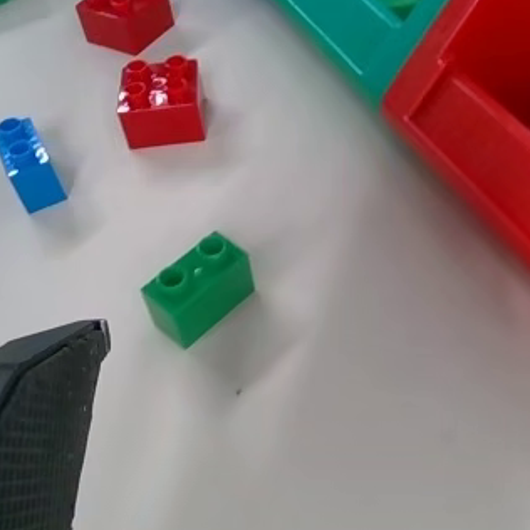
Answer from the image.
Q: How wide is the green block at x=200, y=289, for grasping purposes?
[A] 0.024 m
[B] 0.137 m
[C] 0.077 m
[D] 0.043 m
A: A
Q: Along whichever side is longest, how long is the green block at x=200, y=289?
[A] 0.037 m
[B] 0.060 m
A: A
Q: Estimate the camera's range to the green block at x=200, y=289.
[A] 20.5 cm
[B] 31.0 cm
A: A
